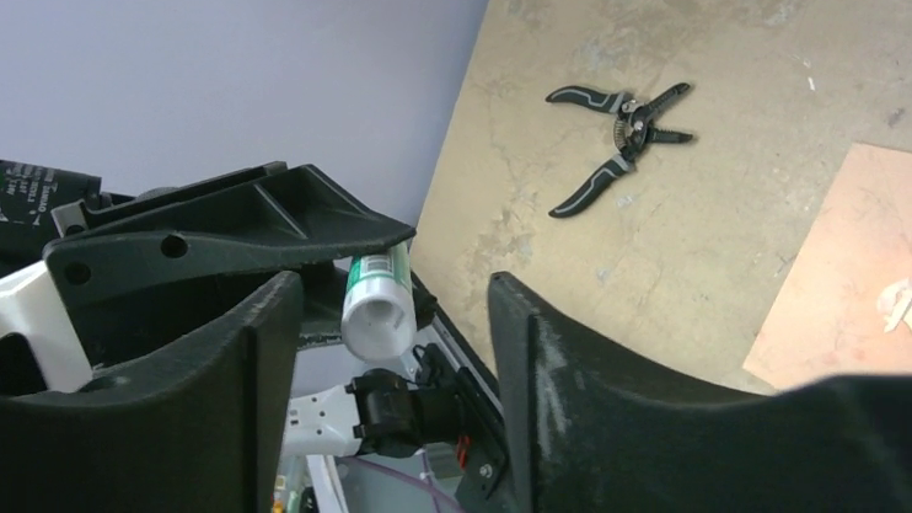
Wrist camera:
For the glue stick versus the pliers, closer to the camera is the glue stick.
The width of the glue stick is 1.8 centimeters.
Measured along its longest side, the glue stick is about 3.1 centimeters.
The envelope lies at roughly 32.6 centimeters from the camera.
